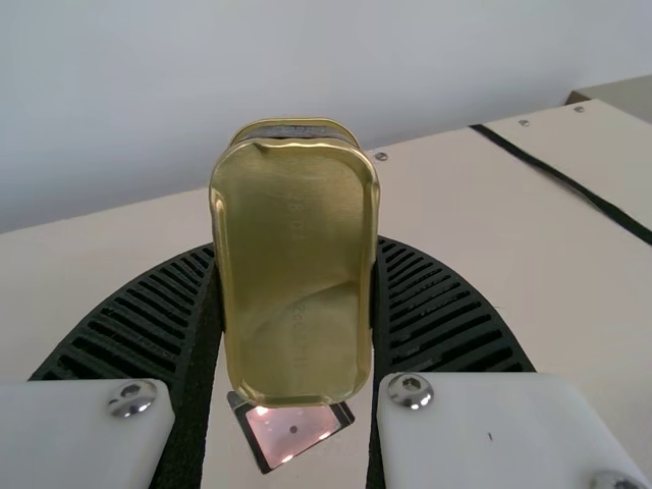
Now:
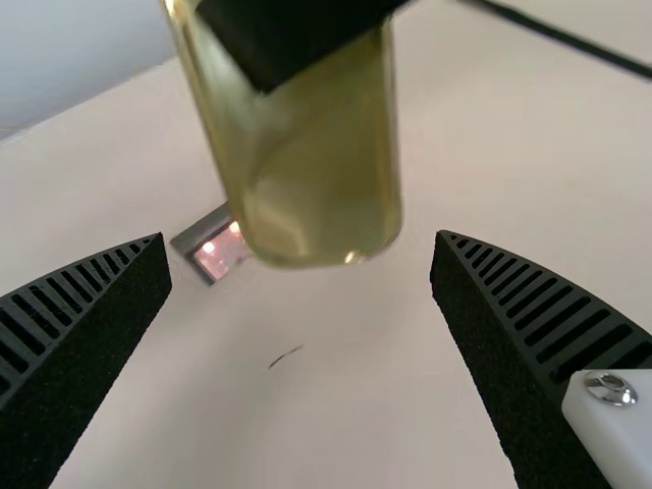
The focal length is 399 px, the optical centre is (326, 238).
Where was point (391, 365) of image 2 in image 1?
out of view
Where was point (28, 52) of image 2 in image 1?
[135, 144]
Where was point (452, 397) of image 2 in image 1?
out of view
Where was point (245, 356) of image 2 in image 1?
out of view
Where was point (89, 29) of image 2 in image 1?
[198, 134]
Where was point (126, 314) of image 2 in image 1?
on the gripper
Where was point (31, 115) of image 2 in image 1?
[112, 198]
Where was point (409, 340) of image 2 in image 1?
out of view
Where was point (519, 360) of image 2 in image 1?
on the gripper
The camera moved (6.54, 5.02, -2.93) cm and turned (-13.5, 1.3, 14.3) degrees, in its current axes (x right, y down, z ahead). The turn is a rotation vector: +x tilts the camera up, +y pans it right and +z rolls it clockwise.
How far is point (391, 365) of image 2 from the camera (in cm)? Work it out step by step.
Match in image 1: out of view, so can't triangulate
Depth: about 23.4 cm
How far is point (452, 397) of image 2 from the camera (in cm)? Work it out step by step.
Match in image 1: out of view, so can't triangulate
Depth: about 22.3 cm
